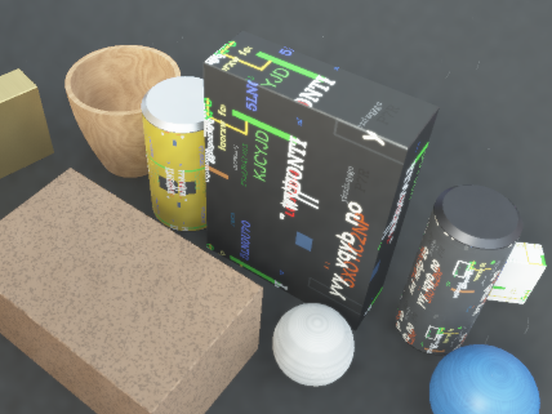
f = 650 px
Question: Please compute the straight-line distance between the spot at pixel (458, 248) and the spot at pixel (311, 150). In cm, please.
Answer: about 10.7 centimetres

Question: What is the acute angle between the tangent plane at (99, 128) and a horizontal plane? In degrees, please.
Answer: about 84 deg

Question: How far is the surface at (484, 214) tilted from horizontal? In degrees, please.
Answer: about 0 deg

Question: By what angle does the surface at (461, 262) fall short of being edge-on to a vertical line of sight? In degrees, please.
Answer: about 0 deg

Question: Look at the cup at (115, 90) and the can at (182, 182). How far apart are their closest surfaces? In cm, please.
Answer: about 0.4 centimetres

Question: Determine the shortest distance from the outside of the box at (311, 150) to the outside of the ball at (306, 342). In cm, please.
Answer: about 1.6 centimetres

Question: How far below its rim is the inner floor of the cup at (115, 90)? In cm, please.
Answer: about 8.4 centimetres

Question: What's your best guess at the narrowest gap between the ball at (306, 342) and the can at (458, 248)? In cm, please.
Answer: about 4.5 centimetres

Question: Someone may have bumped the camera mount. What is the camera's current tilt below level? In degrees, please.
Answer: about 48 deg

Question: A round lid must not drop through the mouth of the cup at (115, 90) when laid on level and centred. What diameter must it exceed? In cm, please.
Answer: about 9.1 centimetres

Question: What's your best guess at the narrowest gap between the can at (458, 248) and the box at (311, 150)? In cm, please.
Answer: about 1.7 centimetres

